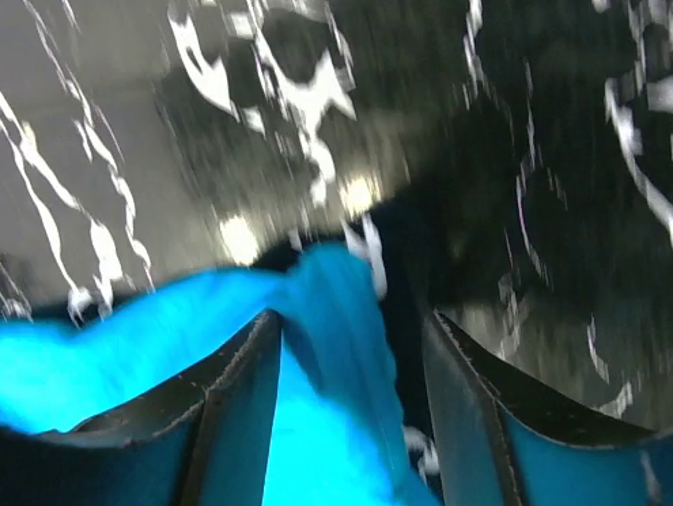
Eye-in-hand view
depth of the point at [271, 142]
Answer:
16.0 cm
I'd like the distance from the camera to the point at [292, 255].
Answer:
17.3 cm
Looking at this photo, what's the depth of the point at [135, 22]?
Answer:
16.3 cm
